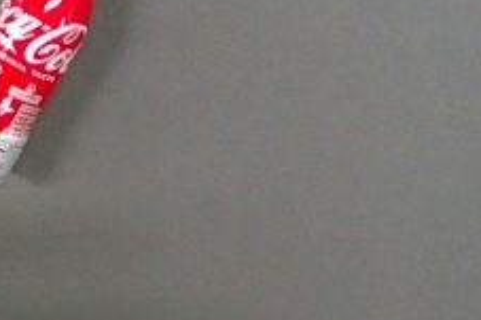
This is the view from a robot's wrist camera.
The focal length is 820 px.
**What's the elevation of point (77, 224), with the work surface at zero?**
Approximately 0 centimeters

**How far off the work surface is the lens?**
Approximately 53 centimeters

